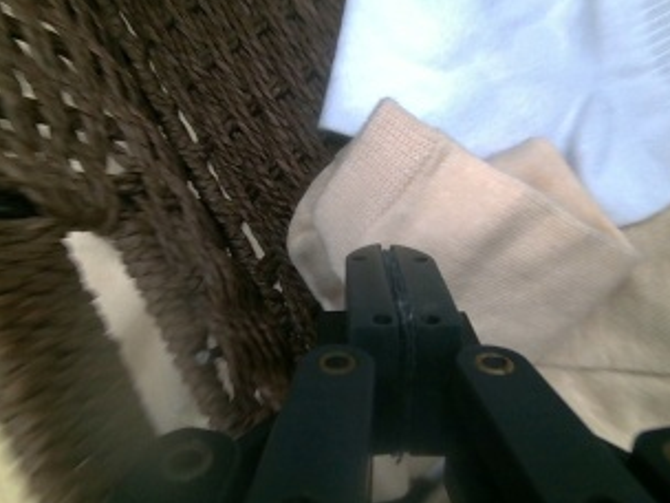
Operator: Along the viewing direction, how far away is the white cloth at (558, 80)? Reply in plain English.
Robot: Its depth is about 0.149m.
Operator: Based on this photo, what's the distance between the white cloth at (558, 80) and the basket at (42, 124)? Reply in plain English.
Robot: Just about 0.147m.
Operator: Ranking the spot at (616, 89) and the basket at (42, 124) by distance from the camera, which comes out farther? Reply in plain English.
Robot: The spot at (616, 89), I'd say.
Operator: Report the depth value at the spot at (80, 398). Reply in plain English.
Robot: About 0.086m from the camera.
